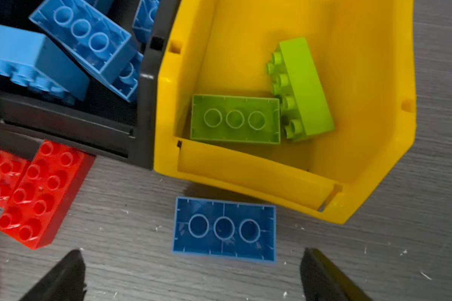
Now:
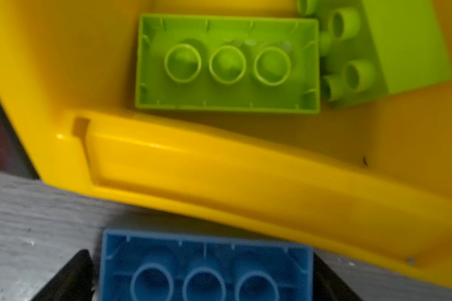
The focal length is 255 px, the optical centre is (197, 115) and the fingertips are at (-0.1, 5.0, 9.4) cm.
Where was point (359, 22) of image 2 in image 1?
[293, 103]
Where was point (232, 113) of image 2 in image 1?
[237, 143]
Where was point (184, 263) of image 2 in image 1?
[214, 214]
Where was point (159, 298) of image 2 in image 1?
[202, 231]
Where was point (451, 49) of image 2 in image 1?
[335, 116]
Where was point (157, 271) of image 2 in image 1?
[201, 217]
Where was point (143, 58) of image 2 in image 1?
[193, 115]
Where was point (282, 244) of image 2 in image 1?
[261, 204]
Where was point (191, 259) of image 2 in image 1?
[217, 212]
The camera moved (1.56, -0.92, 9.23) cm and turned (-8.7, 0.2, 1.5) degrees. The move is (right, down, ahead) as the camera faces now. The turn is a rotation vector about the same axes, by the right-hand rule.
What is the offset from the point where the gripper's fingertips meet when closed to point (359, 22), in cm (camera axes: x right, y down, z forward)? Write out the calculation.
Same point in image 1: (293, 103)
Lens distortion: small
Without the rotation = (293, 103) rotated by (8.7, -0.2, -1.5) degrees = (293, 61)
Parallax in x = 293 - 359 = -66 px
Pixels from centre = 293 - 197 = 96 px
Depth = (focal length * move right - pixels from centre * move ahead) / parallax = (255 * 1.56 - 96 * 9.23) / (-66) = (397.8 - 886.08) / (-66) = -488.28 / (-66) = 7.4 cm
Right of the camera = (x - centre x) * depth / focal length = (359 - 197) * 7.4 / 255 = 4.7 cm
Down from the camera = (y - centre y) * depth / focal length = (22 - 115) * 7.4 / 255 = -2.7 cm
From the fingertips = (right, down, depth) - fingertips = (4.7, -2.7, 7.4) - (-0.1, 5.0, 9.4) = (4.8, -7.7, -2.0) cm
Is that point where the fingertips would close? no
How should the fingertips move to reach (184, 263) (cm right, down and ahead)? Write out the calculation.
Same point in image 1: (214, 214)
Lens distortion: small
Without the rotation = (214, 214) rotated by (8.7, -0.2, -1.5) degrees = (214, 171)
Parallax in y = 171 - 263 = -92 px
Pixels from centre = 171 - 115 = 56 px
Depth = (focal length * move down - pixels from centre * move ahead) / parallax = (255 * (-0.92) - 56 * 9.23) / (-92) = (-234.6 - 516.88) / (-92) = -751.48 / (-92) = 8.2 cm
Right of the camera ≈ -0.4 cm
Down from the camera ≈ 4.4 cm
From the fingertips = (right, down, depth) - fingertips = (-0.4, 4.4, 8.2) - (-0.1, 5.0, 9.4) = (-0.3, -0.6, -1.2) cm
Is that point where the fingertips would close? maybe
